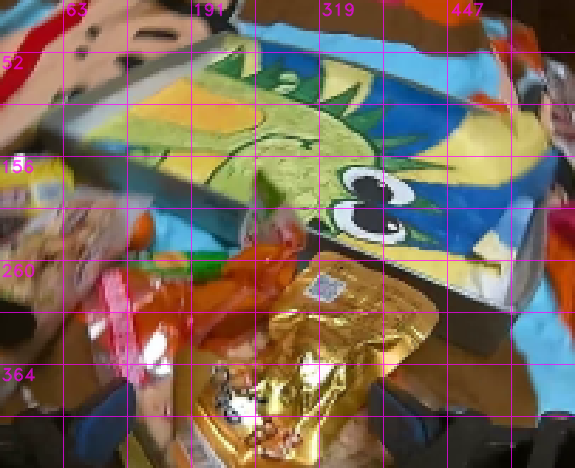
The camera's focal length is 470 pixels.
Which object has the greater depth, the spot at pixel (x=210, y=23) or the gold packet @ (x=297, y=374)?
spot at pixel (x=210, y=23)
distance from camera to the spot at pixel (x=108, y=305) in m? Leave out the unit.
0.191
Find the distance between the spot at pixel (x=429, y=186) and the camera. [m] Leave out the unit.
0.337
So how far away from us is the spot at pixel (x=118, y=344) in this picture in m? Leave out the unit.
0.184
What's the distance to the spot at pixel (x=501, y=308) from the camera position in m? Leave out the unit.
0.200
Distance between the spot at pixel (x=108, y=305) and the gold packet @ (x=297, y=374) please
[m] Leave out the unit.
0.092
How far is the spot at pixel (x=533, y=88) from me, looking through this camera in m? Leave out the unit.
0.438
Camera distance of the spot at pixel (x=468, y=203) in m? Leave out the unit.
0.324
